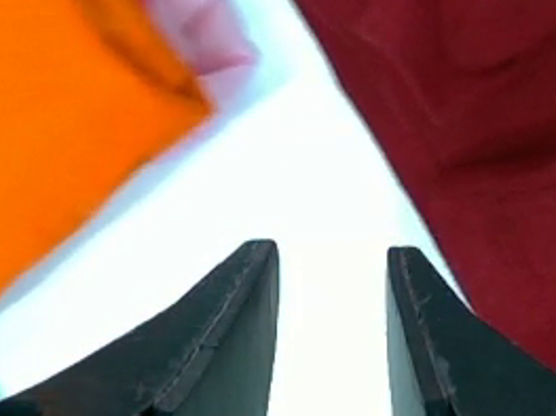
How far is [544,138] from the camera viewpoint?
286mm

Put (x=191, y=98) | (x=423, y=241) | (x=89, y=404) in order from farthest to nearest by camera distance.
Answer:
(x=423, y=241) → (x=191, y=98) → (x=89, y=404)

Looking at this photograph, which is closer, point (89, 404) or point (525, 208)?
point (89, 404)

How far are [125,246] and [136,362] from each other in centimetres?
27.1

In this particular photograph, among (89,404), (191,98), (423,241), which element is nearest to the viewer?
(89,404)

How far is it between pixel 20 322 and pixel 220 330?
0.309 m

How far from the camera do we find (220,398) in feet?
0.310

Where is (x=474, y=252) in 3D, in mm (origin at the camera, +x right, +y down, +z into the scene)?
(72, 16, 296)

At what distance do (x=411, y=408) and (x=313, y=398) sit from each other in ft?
0.881

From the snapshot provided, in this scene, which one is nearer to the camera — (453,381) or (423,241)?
(453,381)

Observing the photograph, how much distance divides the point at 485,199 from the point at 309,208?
74mm

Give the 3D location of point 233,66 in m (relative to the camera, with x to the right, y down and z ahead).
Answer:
(-0.016, -0.053, 0.309)

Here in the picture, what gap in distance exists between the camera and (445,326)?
0.101 meters

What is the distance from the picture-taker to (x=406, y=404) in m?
0.102

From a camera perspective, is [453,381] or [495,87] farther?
[495,87]

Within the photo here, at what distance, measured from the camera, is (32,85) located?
255mm

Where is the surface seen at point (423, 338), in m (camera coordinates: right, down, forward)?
(0.017, 0.016, 0.098)

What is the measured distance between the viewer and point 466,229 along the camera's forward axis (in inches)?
11.54

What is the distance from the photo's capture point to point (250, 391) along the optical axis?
0.401 ft

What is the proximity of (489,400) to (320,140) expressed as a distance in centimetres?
24.5

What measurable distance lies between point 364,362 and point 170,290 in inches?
3.46

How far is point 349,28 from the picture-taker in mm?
264

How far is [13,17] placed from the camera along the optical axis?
0.815 feet
